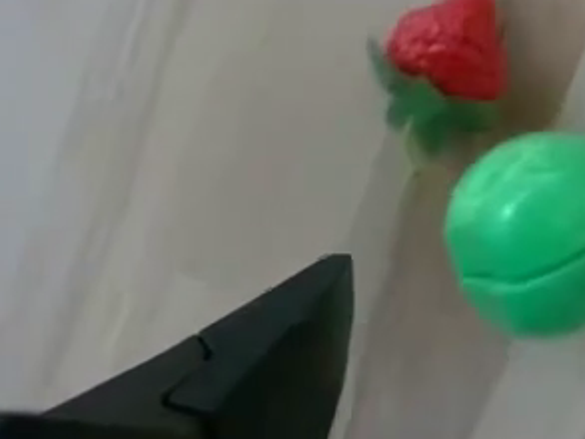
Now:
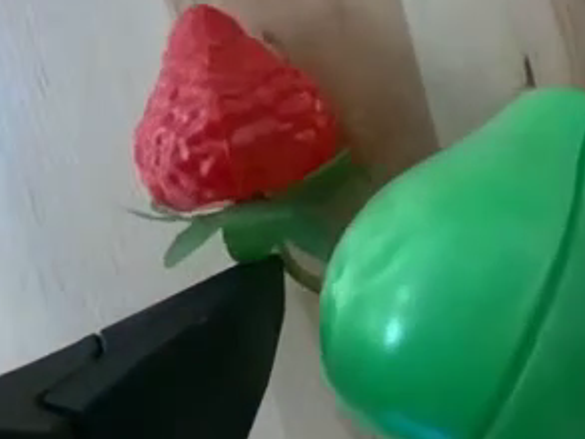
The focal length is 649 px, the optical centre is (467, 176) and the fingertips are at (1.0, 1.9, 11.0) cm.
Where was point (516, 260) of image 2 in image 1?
out of view
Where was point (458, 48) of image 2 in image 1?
out of view
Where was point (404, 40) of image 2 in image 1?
[576, 56]
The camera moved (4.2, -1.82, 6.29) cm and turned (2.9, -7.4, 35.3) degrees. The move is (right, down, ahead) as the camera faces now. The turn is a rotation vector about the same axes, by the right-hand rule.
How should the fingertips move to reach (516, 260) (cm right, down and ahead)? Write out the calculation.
Same point in image 1: out of view, so can't triangulate
Estimated depth ~ 7.8 cm
Right of the camera = (x - centre x) * depth / focal length = (516 - 467) * 7.8 / 649 = 0.6 cm
Down from the camera = (y - centre y) * depth / focal length = (260 - 176) * 7.8 / 649 = 1.0 cm
Offset = (right, down, depth) - fingertips = (0.6, 1.0, 7.8) - (1.0, 1.9, 11.0) = (-0.4, -0.9, -3.2) cm
Between the fingers? no
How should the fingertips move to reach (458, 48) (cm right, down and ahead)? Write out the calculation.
Same point in image 1: out of view, so can't triangulate
Estimated depth ~ 11.5 cm
Right of the camera = (x - centre x) * depth / focal length = (458 - 467) * 11.5 / 649 = -0.2 cm
Down from the camera = (y - centre y) * depth / focal length = (48 - 176) * 11.5 / 649 = -2.3 cm
Offset = (right, down, depth) - fingertips = (-0.2, -2.3, 11.5) - (1.0, 1.9, 11.0) = (-1.2, -4.2, 0.5) cm
Between the fingers? no
